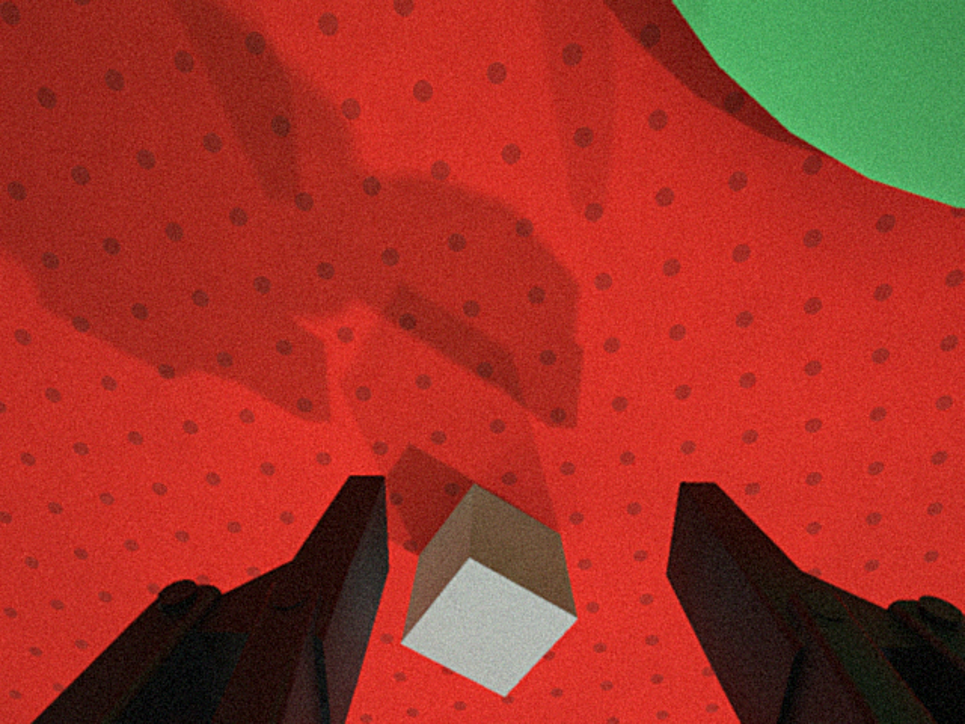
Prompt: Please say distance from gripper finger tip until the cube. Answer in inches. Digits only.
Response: 1.1

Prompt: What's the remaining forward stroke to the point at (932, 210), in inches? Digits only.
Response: 1.5

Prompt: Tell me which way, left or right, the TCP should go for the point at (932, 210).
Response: right

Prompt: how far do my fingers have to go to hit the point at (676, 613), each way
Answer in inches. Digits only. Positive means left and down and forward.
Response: [-2.1, +2.4, +1.6]

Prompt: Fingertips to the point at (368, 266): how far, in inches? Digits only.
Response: 3.0

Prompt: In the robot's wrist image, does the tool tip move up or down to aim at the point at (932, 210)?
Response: up

